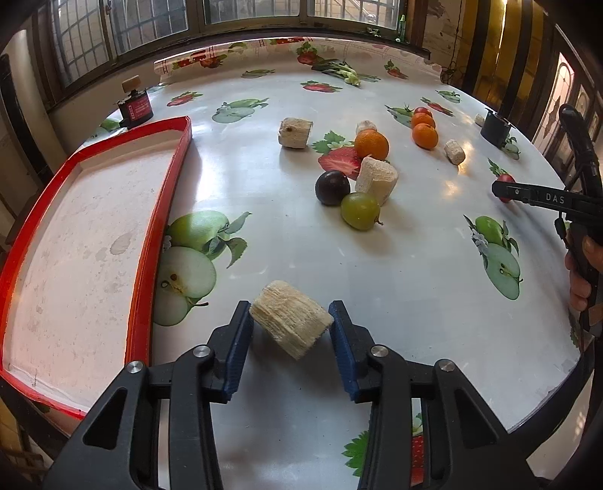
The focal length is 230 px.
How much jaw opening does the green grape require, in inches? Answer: 1.1 in
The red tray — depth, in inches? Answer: 5.4 in
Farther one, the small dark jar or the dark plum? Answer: the small dark jar
